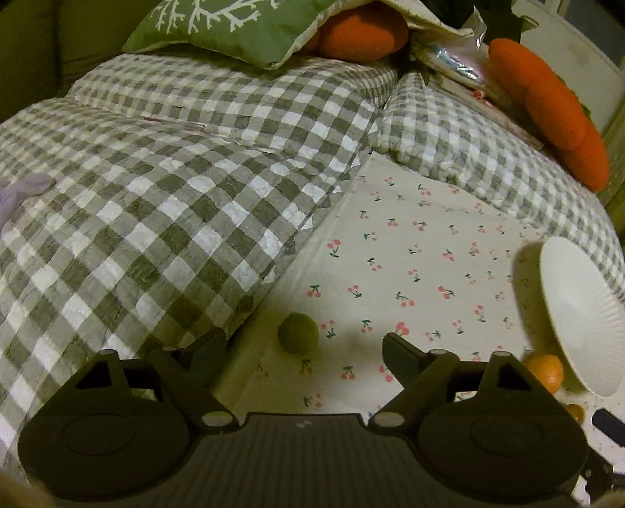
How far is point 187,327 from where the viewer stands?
0.519 ft

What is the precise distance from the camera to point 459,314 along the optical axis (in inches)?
9.12

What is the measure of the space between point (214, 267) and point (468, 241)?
0.259m

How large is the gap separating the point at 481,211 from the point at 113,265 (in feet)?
1.252

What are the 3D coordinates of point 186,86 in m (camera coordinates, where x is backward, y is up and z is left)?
(-0.295, 0.228, 0.148)

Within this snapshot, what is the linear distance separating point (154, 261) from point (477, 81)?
59.4cm

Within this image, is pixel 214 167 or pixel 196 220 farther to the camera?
pixel 214 167

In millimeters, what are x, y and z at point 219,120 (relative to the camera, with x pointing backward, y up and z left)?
(-284, 163, 93)

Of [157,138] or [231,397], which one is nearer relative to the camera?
[231,397]

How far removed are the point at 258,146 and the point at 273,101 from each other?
5.7 cm

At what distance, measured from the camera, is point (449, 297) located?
24.0cm

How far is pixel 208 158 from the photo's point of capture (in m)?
0.210

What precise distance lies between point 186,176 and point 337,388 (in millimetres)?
182

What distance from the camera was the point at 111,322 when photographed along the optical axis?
13.2 cm

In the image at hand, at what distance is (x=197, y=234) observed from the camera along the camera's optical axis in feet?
0.573

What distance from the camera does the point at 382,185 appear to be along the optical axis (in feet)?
1.025

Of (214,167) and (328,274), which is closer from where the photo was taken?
(214,167)

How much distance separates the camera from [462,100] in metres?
0.362

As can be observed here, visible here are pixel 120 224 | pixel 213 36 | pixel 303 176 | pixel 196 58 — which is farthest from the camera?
pixel 196 58

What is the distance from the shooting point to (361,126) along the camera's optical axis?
273mm

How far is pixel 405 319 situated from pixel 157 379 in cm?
19.3

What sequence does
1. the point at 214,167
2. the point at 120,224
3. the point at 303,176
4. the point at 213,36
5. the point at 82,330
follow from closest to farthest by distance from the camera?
the point at 82,330 < the point at 120,224 < the point at 214,167 < the point at 303,176 < the point at 213,36

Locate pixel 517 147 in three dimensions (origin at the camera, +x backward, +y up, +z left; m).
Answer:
(-0.321, 0.180, -0.320)
